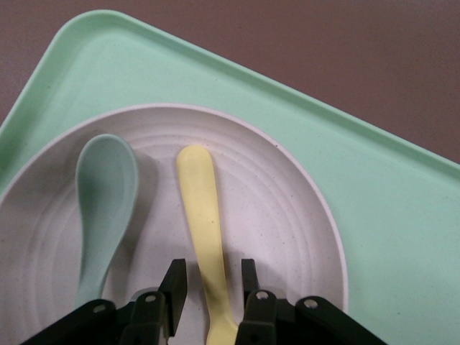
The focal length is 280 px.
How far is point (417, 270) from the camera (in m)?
0.172
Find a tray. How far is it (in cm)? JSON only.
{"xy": [392, 192], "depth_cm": 17.9}
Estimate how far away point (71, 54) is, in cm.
18.8
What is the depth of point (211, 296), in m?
0.156
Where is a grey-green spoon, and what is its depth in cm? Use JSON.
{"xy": [108, 172], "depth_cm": 15.5}
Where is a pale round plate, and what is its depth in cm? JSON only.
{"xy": [277, 219], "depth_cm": 16.9}
